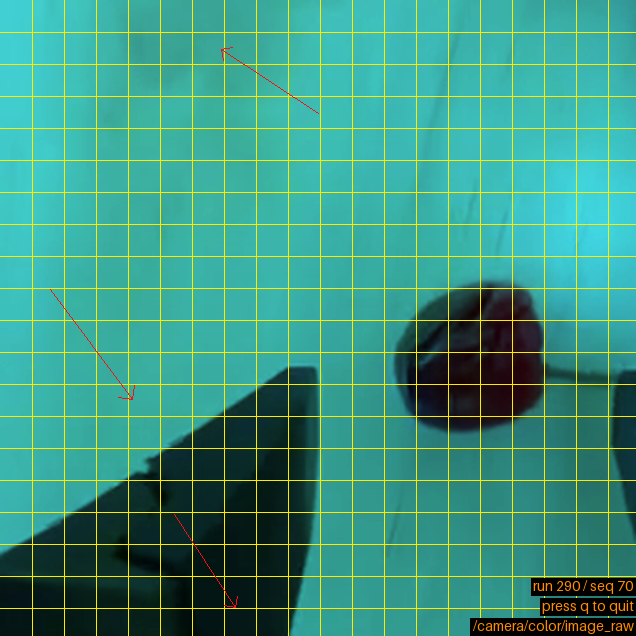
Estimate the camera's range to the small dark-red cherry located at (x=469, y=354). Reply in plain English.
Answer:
The depth of the small dark-red cherry located at (x=469, y=354) is 4.3 inches.
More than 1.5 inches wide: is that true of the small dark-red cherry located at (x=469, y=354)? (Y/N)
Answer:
N
